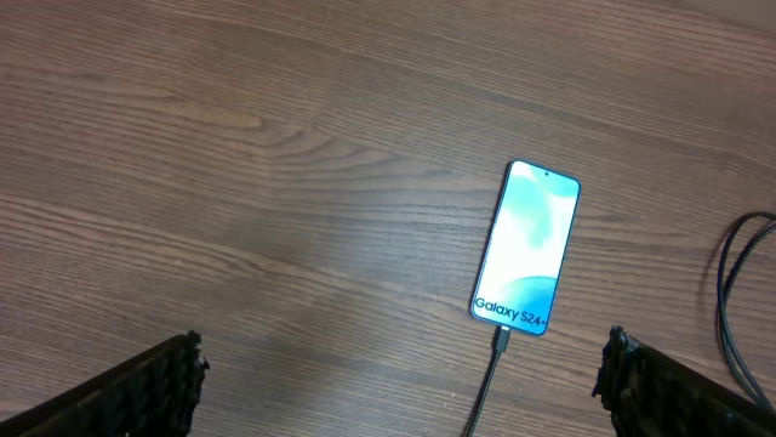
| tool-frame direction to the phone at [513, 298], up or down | down |
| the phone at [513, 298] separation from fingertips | 29.8 cm |
